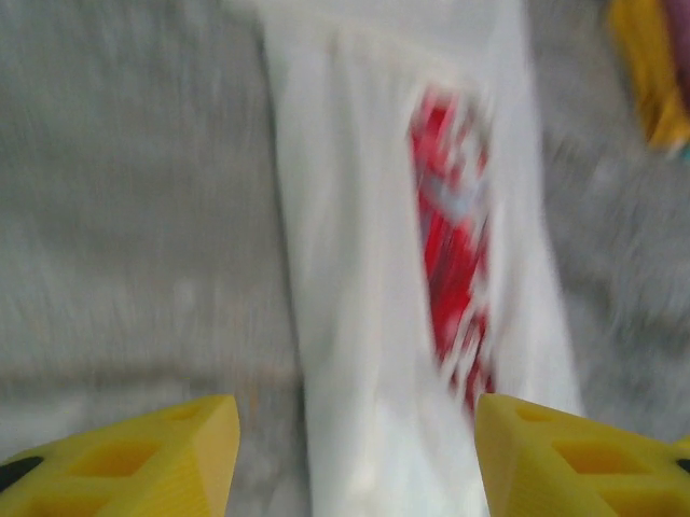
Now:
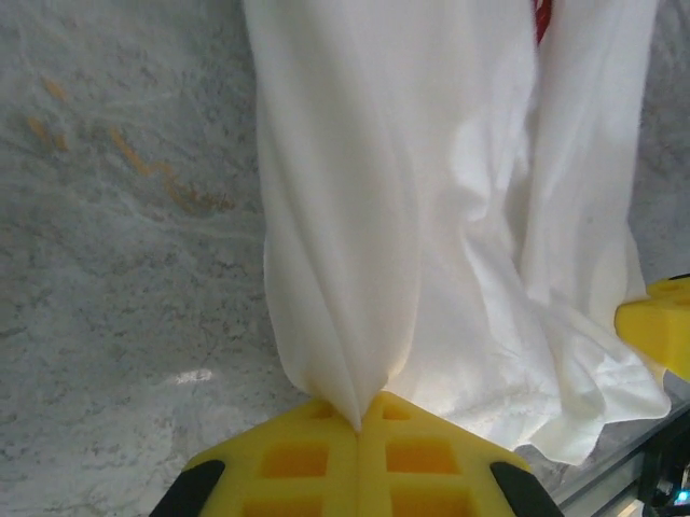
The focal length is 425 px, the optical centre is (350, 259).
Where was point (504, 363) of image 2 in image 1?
out of view
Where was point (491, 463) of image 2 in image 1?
on the gripper
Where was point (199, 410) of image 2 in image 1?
out of view
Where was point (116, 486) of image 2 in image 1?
out of view
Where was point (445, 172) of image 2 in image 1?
out of view
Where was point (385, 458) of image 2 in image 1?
on the gripper
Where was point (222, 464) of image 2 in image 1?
on the gripper
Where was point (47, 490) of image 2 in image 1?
out of view
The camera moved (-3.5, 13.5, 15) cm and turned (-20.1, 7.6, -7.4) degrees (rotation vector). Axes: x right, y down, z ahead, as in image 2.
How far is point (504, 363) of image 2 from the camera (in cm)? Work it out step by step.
In image 1: out of view, so can't triangulate
Depth ≈ 14.1 cm
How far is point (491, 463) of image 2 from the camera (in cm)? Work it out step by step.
In image 1: it moves with the camera, so can't triangulate
Depth ≈ 6.2 cm
